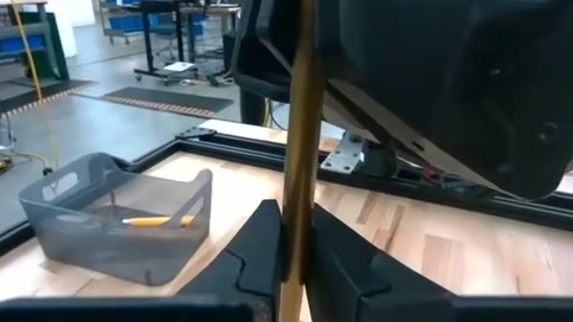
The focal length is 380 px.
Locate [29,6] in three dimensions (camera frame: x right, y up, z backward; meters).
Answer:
(-2.950, 1.768, -4.083)

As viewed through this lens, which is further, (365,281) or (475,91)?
(475,91)

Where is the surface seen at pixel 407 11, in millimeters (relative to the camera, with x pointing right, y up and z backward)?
(23, 28, -73)

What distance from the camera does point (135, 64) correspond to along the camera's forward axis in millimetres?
5138

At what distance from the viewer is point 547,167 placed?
98 mm

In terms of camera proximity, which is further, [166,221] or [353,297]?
[166,221]

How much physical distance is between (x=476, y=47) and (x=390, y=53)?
2.1cm

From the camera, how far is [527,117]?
97 millimetres

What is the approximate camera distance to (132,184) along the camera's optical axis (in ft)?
1.669

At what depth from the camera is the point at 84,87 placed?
14.134ft

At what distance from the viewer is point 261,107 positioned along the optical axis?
206.9cm

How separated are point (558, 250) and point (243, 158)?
460 mm

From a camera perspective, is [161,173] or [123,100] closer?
[161,173]

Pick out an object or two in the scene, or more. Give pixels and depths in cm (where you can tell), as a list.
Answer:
- gold spoon [301, 111]: 8.3 cm
- grey bin [116, 218]

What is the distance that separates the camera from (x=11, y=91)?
384.8 centimetres

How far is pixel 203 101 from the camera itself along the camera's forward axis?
3911 millimetres

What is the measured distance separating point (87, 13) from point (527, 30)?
6493 millimetres

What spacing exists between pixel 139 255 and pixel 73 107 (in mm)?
3868
